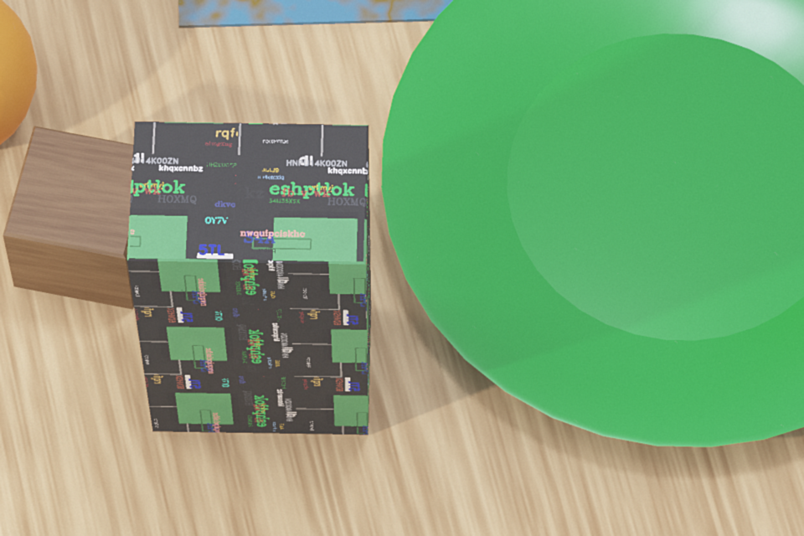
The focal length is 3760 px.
- range to the block seen at (72, 218): 5.3 feet
- the box seen at (252, 275) distance from lens: 4.9 feet
- depth of the spot at (683, 133): 5.6 feet
- the spot at (332, 483) z distance from camera: 5.3 feet
- line length the block seen at (72, 218) to the box seen at (252, 275): 0.5 feet
- the spot at (332, 483) → the spot at (740, 63) length: 0.9 feet
- the spot at (534, 377) depth from viewpoint: 5.4 feet
